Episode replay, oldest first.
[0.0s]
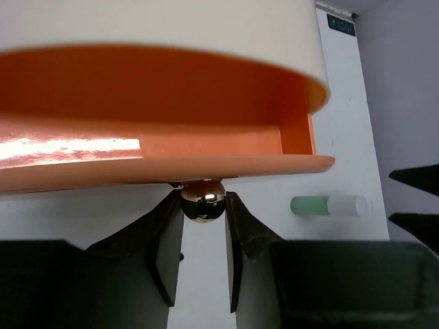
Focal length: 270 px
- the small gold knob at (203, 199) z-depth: 5.1 inches.
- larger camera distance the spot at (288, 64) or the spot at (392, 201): The spot at (392, 201).
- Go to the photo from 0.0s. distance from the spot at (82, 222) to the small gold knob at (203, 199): 8.4 inches.
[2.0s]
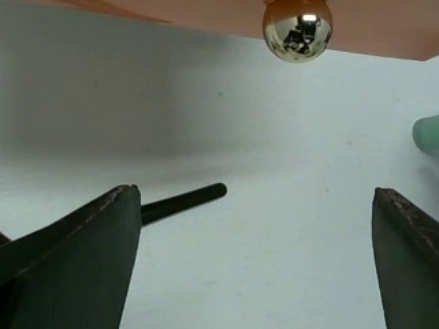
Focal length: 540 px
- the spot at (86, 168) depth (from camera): 13.5 inches.
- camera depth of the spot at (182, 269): 14.5 inches.
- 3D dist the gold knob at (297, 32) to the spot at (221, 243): 9.5 inches.
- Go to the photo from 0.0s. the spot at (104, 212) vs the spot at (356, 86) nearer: The spot at (104, 212).
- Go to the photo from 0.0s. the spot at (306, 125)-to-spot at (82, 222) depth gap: 4.0 inches.
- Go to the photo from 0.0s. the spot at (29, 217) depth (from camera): 10.4 inches.
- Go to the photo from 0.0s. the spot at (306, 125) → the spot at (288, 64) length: 3.3 inches.
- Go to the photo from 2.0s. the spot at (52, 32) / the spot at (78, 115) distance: 2.1 inches.
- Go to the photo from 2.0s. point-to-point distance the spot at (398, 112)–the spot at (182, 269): 9.9 inches.
